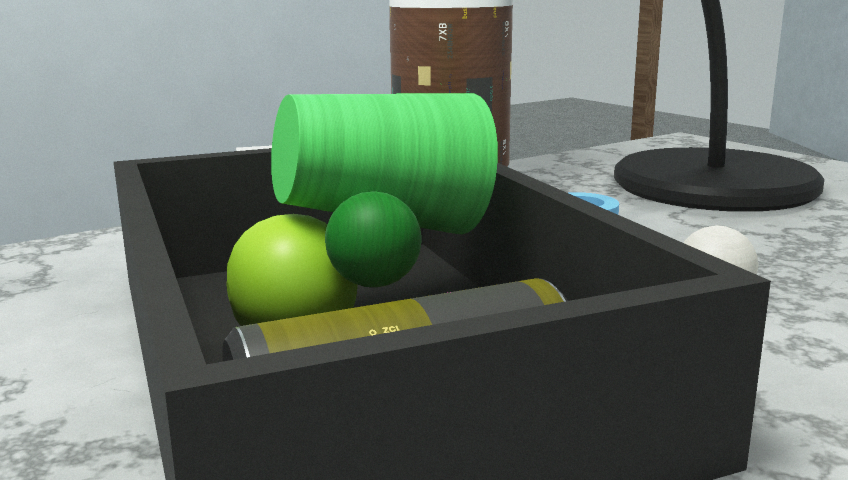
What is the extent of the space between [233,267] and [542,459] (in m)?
0.177

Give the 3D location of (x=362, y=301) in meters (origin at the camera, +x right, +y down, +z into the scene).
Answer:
(-0.034, 0.034, 0.457)

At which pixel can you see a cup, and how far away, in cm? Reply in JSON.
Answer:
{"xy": [388, 153], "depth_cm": 36.9}

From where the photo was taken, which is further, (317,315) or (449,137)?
(449,137)

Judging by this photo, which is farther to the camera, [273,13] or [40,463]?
[273,13]

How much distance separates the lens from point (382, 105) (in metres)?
0.378

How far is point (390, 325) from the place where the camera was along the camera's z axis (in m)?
0.300

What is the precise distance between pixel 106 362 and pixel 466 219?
0.186m

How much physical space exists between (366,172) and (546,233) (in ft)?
0.307

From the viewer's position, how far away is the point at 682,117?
5.766 m

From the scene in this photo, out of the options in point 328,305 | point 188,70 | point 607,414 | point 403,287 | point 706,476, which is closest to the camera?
point 607,414

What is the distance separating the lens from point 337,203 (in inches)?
14.84

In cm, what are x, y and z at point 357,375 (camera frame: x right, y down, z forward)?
(-1.9, 3.8, 23.0)

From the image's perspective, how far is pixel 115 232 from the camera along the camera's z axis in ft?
1.956

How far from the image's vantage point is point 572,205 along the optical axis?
1.229ft

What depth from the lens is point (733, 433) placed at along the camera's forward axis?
296 millimetres

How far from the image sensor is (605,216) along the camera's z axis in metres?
0.357

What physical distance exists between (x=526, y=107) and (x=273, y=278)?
19.862 feet
